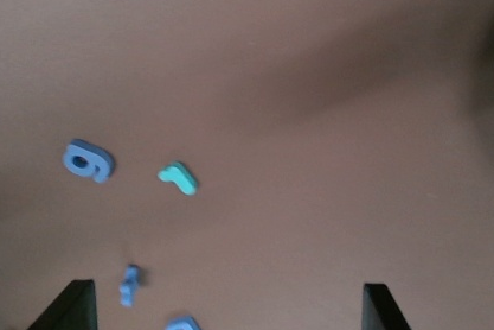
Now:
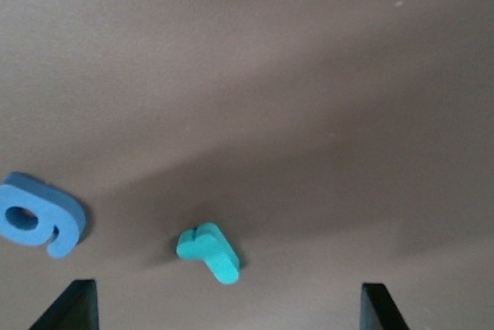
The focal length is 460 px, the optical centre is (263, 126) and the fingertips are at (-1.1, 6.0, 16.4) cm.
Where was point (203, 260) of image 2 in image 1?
[174, 182]
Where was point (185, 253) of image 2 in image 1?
[164, 178]
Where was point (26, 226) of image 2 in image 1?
[82, 166]
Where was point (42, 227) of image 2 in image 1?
[90, 166]
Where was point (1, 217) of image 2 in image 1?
[69, 161]
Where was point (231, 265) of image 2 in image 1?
[190, 185]
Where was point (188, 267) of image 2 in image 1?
[166, 185]
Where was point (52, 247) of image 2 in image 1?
[96, 177]
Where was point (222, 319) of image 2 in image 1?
[191, 217]
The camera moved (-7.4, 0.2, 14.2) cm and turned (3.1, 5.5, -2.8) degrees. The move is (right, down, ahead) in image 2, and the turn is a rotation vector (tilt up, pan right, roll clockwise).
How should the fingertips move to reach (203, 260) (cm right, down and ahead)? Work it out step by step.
In image 1: (174, 182)
Lens distortion: small
With the camera's turn undone = (174, 182) rotated by (-3.1, -5.5, 2.8) degrees = (123, 203)
Parallax in x = 123 - 203 = -80 px
Pixels from centre = 123 - 263 = -140 px
Depth = (focal length * move right - pixels from centre * move ahead) / parallax = (460 * (-7.4) - (-140) * 14.2) / (-80) = (-3404 - (-1988)) / (-80) = -1416 / (-80) = 17.7 cm
Right of the camera = (x - centre x) * depth / focal length = (203 - 263) * 17.7 / 460 = -2.3 cm
Down from the camera = (y - centre y) * depth / focal length = (260 - 126) * 17.7 / 460 = 5.2 cm
Offset = (right, down, depth) - fingertips = (-2.3, 5.2, 17.7) - (-1.1, 6.0, 16.4) = (-1.2, -0.8, 1.3) cm
Between the fingers? maybe
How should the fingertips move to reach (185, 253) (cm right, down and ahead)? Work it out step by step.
In image 1: (164, 178)
Lens distortion: small
With the camera's turn undone = (164, 178) rotated by (-3.1, -5.5, 2.8) degrees = (113, 199)
Parallax in x = 113 - 185 = -72 px
Pixels from centre = 113 - 263 = -150 px
Depth = (focal length * move right - pixels from centre * move ahead) / parallax = (460 * (-7.4) - (-150) * 14.2) / (-72) = (-3404 - (-2130)) / (-72) = -1274 / (-72) = 17.7 cm
Right of the camera = (x - centre x) * depth / focal length = (185 - 263) * 17.7 / 460 = -3.0 cm
Down from the camera = (y - centre y) * depth / focal length = (253 - 126) * 17.7 / 460 = 4.9 cm
Offset = (right, down, depth) - fingertips = (-3.0, 4.9, 17.7) - (-1.1, 6.0, 16.4) = (-1.9, -1.1, 1.3) cm
Between the fingers? maybe
